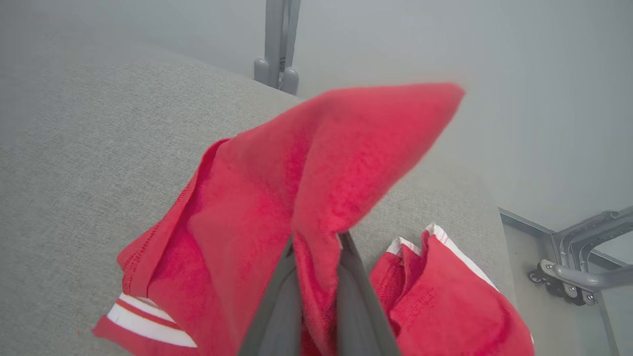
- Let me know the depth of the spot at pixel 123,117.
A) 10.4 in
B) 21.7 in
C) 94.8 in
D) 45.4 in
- A
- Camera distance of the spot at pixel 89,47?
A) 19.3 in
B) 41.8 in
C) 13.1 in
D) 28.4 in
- C
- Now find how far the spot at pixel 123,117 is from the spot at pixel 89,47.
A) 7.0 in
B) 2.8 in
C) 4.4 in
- A
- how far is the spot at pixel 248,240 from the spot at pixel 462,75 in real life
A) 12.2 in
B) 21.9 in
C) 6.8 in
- B
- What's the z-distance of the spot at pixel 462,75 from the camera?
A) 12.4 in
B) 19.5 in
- B
